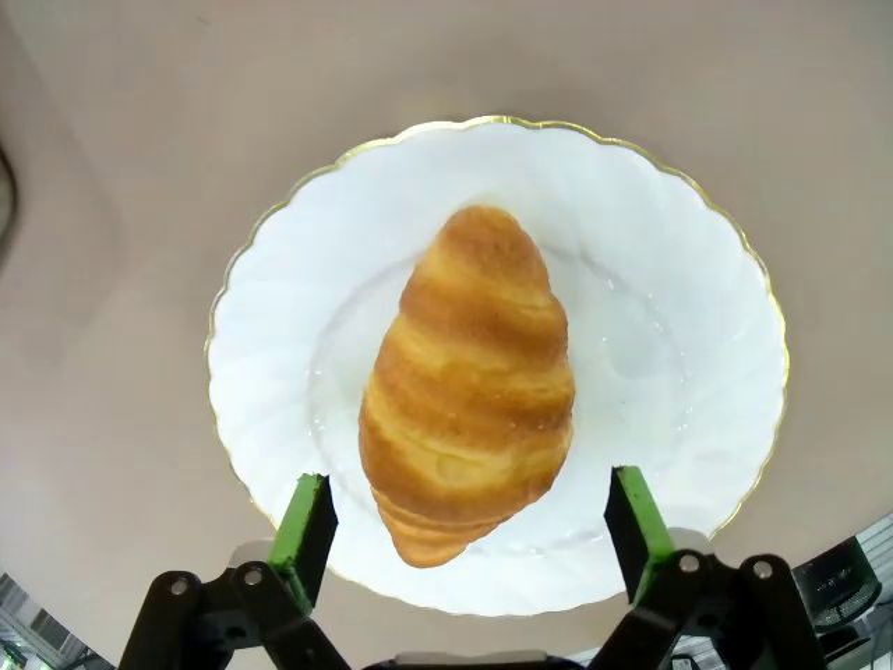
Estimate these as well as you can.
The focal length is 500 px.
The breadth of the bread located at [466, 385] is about 6.5 centimeters.
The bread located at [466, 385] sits 13.4 centimeters from the camera.
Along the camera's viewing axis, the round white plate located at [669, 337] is 15.8 centimeters out.
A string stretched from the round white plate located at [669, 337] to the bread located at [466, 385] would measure 7.5 centimeters.
